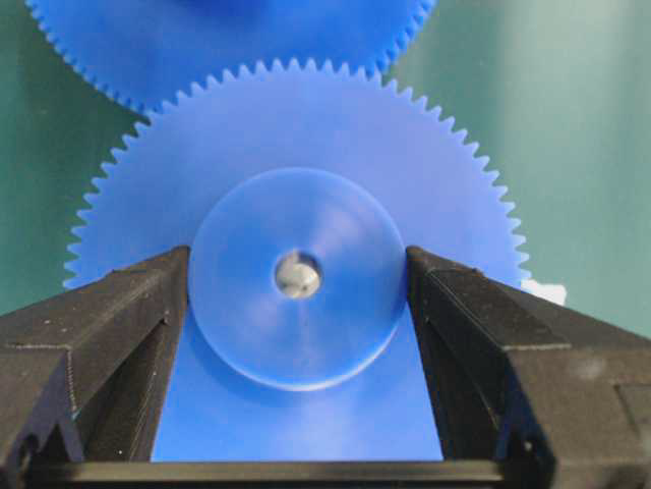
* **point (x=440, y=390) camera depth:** 0.141 m.
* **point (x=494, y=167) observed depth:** 0.262 m.
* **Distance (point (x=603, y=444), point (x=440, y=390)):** 0.063 m.
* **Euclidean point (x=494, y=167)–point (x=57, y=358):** 0.207 m.
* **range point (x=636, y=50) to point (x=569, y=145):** 0.046 m.
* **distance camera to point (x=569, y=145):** 0.260 m.
